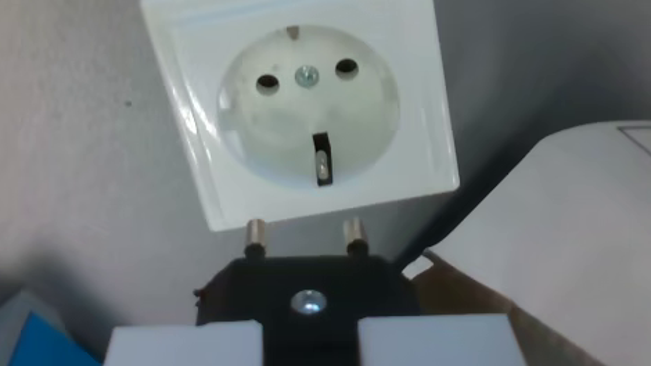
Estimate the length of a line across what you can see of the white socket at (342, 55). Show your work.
Real size ≈ 5.9 cm
Opposite edges: (169, 93), (437, 35)
Size in the image = sqrt((437 - 169)^2 + (93 - 35)^2) = 274 px
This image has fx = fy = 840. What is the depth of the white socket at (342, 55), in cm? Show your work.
Depth = focal length * real size / size in the image = 840 * 5.9 / 274 = 18.1 cm
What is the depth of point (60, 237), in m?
0.261
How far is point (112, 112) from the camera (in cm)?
24.2
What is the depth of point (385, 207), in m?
0.255
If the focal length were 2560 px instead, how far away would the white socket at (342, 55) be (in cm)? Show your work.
Depth = focal length * real size / size in the image = 2560 * 5.9 / 274 = 55.1 cm
